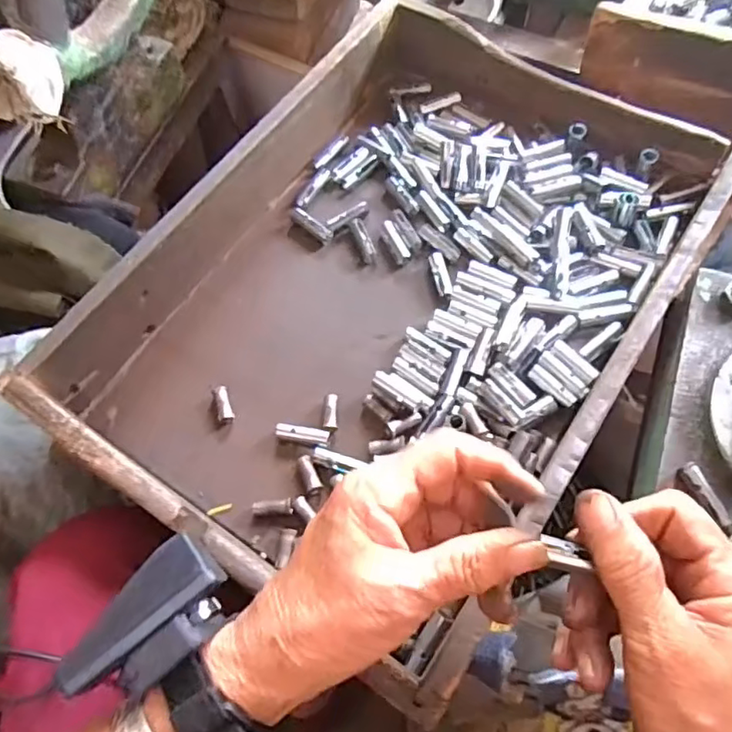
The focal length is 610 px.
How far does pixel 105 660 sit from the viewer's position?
238 millimetres

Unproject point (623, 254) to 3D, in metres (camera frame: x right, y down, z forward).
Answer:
(0.194, -0.084, 0.455)

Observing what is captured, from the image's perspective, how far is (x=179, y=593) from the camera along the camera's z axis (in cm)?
24.7

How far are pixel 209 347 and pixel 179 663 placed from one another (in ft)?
0.869

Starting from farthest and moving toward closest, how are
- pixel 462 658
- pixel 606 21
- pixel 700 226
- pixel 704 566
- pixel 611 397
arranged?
pixel 606 21 → pixel 700 226 → pixel 611 397 → pixel 462 658 → pixel 704 566

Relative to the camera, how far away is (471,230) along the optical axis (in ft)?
1.571

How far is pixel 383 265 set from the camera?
484 millimetres

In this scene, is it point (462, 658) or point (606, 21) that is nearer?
point (462, 658)

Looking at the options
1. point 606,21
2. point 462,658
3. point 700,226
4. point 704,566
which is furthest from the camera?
point 606,21

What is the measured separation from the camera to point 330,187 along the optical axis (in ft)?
1.697

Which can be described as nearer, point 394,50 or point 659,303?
point 659,303

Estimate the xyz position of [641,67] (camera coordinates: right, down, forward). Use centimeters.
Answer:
(23.7, -25.7, 52.4)

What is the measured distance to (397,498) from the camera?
0.250 meters

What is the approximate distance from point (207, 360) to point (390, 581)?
271 millimetres

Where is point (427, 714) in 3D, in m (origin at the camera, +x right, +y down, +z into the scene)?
(0.029, 0.167, 0.285)

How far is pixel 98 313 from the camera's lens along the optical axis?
412mm

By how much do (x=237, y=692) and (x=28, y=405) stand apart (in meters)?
0.220

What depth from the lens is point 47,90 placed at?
443 mm

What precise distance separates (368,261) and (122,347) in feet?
0.644

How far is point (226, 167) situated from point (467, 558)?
338 mm

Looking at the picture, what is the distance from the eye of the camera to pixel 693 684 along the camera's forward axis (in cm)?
20.8

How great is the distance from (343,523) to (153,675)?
95 millimetres

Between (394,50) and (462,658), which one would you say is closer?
(462,658)
